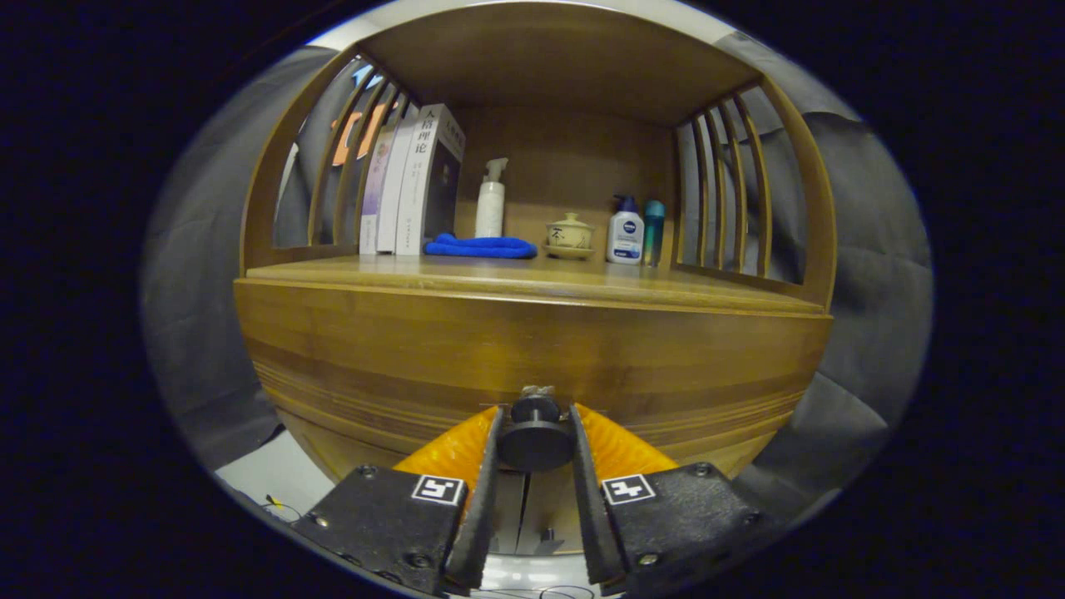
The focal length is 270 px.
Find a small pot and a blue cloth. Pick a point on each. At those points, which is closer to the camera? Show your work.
Small pot: pixel (567, 231), depth ≈ 39.7 cm
Blue cloth: pixel (486, 246), depth ≈ 33.4 cm
Comparison: 33.4 < 39.7
Closer: blue cloth
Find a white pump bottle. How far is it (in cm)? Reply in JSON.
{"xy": [489, 200], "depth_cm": 40.6}
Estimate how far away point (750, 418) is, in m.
0.15
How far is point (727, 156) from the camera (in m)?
0.26
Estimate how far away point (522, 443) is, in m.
0.11
